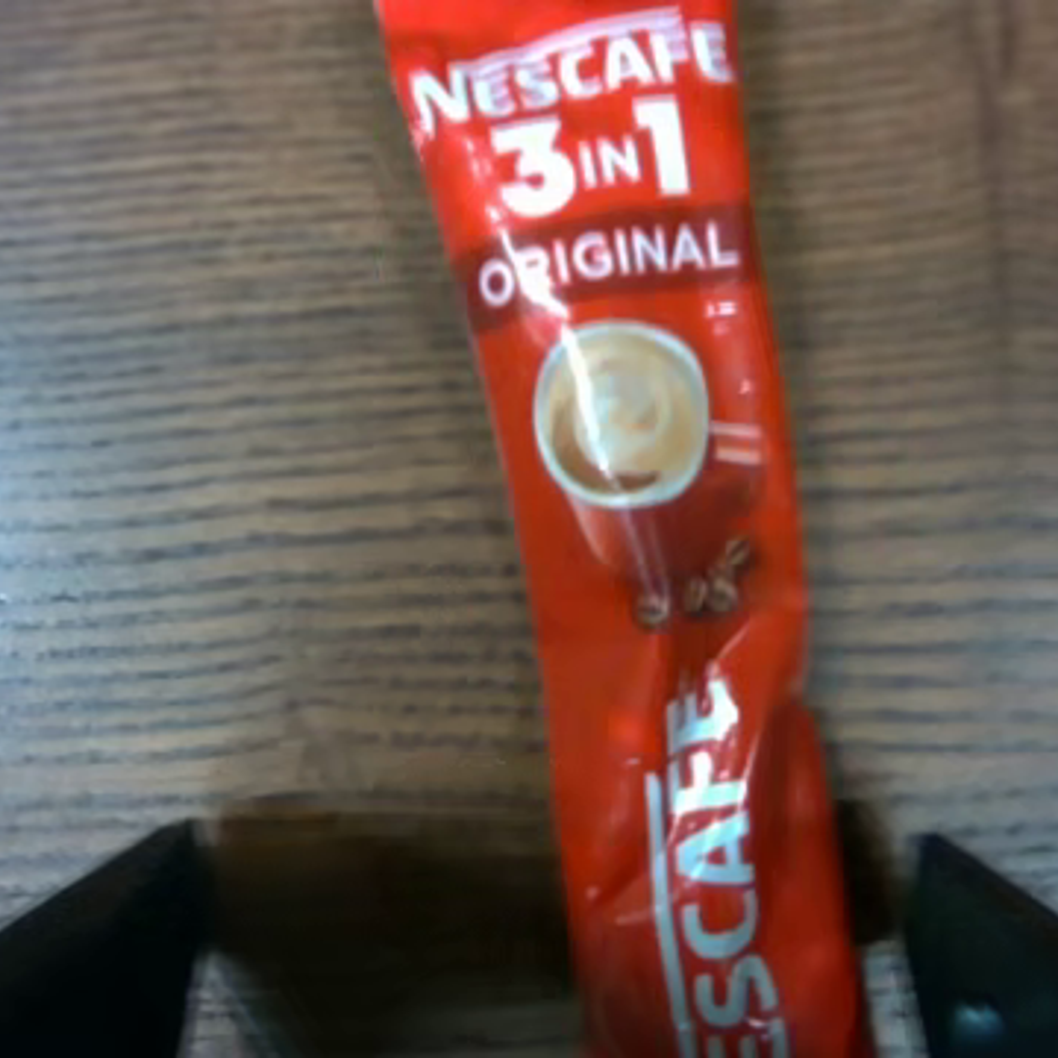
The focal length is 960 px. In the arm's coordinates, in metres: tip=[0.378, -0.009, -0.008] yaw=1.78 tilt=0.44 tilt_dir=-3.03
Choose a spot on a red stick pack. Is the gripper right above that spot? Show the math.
Red stick pack: at (565, 92)
Spot straight below the gripper: (550, 875)
Error right in the picture: about 0.000 m
Error up in the picture: about 0.075 m
Picture right, in the arm's axes = (cos(yaw), sin(yaw)) = (cos(1.78), sin(1.78)) = (-0.208, 0.978)
Picture up, in the arm's axes = (-sin(yaw), cos(yaw)) = (-0.978, -0.208)
Move = error right * picture right + error up * picture up = 0.000 * (-0.208, 0.978) + 0.075 * (-0.978, -0.208) = (-0.073, -0.016) m
Target = tip + move = (0.378, -0.009) + (-0.073, -0.016) = (0.305, -0.025) m
Length of the move = sqrt((-0.073)^2 + (-0.016)^2) = 0.075 m
Lined up (within 0.02 m)? 0.075 >= 0.02, so no
